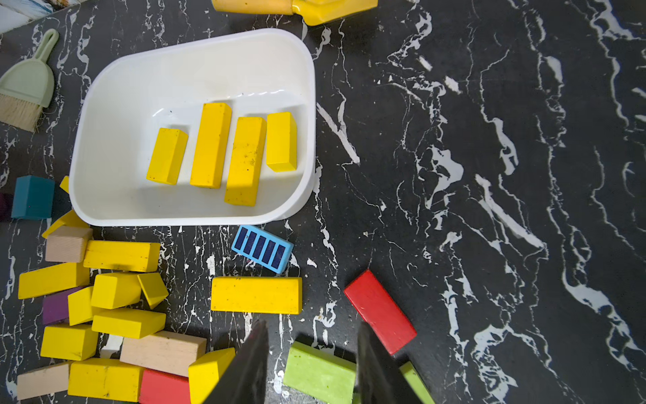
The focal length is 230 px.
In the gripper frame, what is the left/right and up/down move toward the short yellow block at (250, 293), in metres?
0.062 left, 0.081 down
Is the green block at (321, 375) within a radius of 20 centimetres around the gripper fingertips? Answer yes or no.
yes
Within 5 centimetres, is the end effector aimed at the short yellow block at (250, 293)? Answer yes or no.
no
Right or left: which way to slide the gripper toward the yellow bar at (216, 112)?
left
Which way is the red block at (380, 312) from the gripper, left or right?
right
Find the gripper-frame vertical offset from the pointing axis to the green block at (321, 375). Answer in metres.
0.121 down
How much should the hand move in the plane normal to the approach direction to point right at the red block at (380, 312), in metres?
0.056 right, 0.074 down
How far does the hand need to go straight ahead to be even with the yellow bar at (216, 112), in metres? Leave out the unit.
0.208
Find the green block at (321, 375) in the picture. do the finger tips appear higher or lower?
higher
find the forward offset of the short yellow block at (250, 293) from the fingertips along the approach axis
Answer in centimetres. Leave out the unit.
9.7
